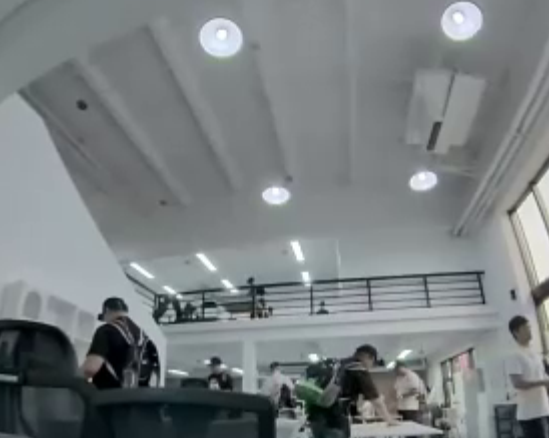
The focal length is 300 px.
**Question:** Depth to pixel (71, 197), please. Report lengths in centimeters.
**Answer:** About 254.6 cm.

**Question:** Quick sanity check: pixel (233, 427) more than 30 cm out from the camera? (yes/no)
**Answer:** Yes.

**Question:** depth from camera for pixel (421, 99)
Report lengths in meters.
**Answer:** About 3.524 m.

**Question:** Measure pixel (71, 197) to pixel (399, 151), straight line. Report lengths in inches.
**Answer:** About 165.2 in.

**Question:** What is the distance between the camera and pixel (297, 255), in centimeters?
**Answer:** About 532.5 cm.

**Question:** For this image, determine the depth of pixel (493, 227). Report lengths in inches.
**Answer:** About 170.2 in.

